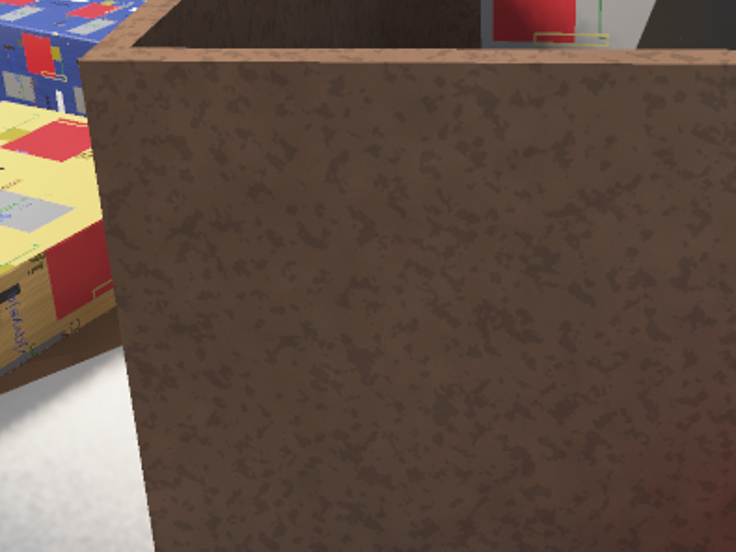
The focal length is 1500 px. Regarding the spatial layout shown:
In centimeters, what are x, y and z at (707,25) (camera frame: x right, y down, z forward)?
(9.4, -7.0, 42.8)

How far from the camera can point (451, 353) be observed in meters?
0.358

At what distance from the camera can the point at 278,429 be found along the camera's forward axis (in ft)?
1.244

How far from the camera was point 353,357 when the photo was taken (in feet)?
1.195

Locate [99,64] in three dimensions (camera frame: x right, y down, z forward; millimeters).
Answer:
(-61, -48, 344)

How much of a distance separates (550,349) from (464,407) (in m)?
0.027

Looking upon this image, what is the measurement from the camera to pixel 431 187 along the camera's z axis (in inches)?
13.37

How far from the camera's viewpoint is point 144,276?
0.367 m

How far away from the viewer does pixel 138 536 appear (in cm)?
46.5

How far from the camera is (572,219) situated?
0.336 meters

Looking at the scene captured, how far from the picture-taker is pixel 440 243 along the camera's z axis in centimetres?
34.5

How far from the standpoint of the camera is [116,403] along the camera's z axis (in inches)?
21.18

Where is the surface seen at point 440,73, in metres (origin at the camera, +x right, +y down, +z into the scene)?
(0.016, -0.043, 0.327)
